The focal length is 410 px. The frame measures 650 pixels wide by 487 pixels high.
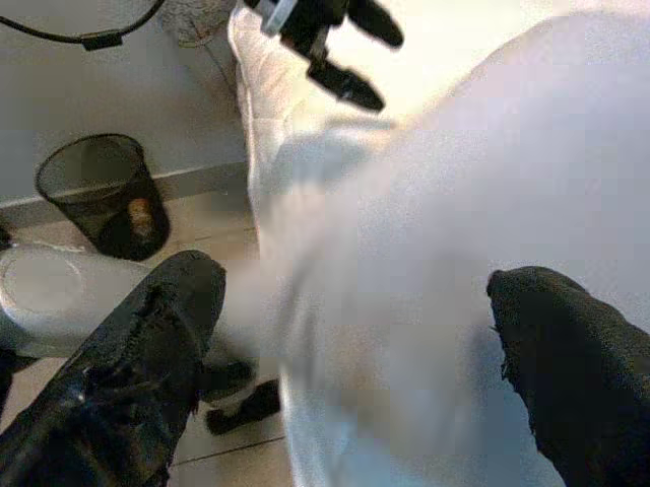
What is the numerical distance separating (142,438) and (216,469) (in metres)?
0.913

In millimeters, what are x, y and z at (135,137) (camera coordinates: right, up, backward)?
(-462, 257, -1020)

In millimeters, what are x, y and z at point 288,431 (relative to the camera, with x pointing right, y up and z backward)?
(-25, -142, -306)

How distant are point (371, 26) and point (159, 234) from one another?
0.848 m

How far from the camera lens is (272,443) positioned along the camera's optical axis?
0.861 metres

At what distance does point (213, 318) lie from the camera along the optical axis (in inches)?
3.68

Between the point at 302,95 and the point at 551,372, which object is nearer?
the point at 551,372

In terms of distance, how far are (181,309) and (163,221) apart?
1.060 metres

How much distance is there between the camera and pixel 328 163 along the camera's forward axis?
1.318ft

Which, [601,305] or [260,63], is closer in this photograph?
[601,305]

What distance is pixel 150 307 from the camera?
2.90 inches

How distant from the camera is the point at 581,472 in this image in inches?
2.75

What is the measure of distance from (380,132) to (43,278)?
0.322 meters

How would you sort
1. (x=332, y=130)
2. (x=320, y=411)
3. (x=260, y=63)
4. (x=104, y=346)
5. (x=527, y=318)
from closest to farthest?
(x=104, y=346) → (x=527, y=318) → (x=320, y=411) → (x=332, y=130) → (x=260, y=63)

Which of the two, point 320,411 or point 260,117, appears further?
point 260,117

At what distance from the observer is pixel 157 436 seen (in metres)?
0.066

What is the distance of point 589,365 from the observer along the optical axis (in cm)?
6.8

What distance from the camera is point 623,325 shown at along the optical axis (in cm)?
6.9

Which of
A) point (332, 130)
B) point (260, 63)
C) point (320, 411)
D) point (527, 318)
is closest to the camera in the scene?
point (527, 318)

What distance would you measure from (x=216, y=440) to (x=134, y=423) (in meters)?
0.916

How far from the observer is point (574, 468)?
72mm

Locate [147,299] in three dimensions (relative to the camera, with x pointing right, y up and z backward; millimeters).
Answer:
(-32, -11, -75)

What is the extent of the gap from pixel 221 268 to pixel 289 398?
0.748ft
